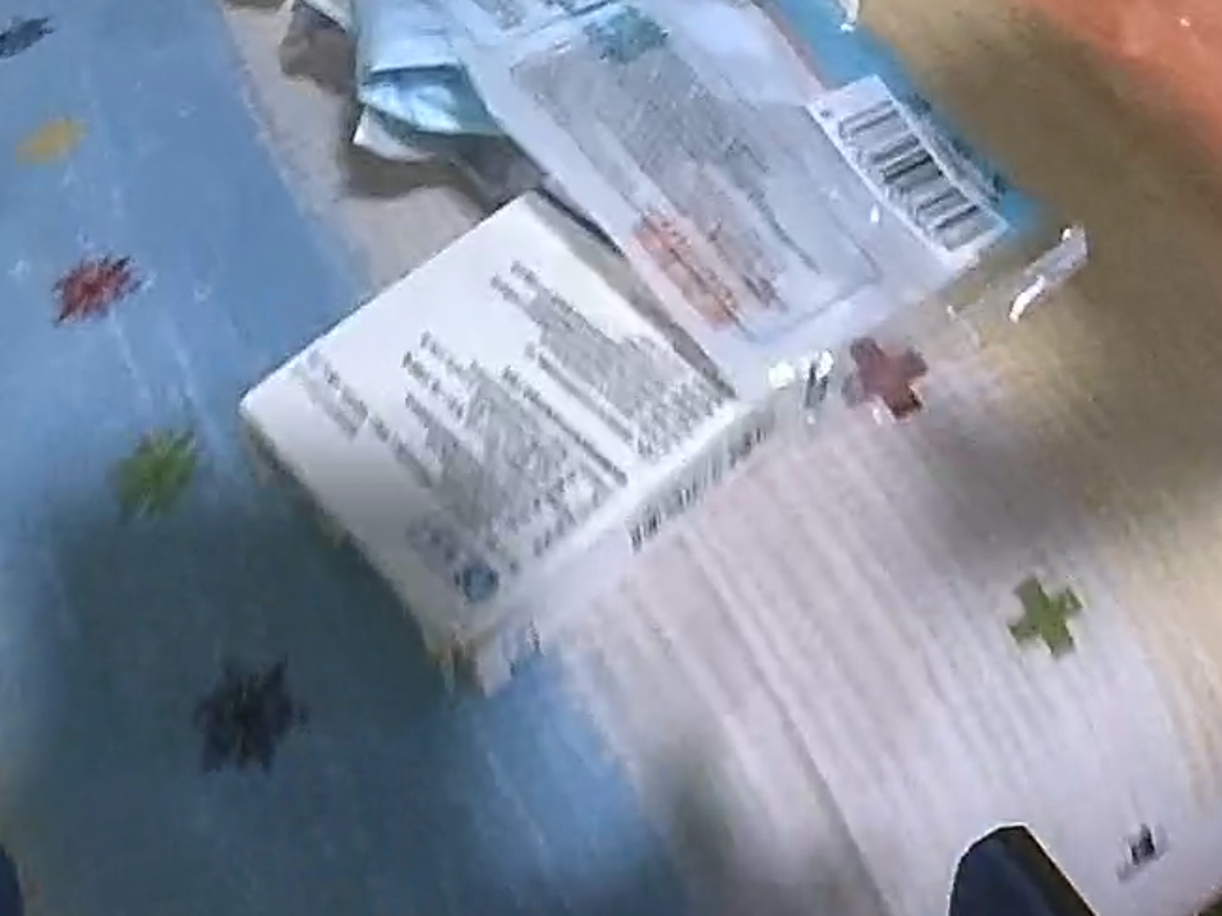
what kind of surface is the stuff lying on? It's a multicoloured surface with broad bands and small star and cross shapes.
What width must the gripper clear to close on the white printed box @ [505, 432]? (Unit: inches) 2.8 inches
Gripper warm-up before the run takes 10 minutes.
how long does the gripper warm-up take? The warm-up takes 10 minutes.
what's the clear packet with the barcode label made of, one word Plastic
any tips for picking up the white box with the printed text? Grip it gently on two opposite sides so it doesn't get crushed.
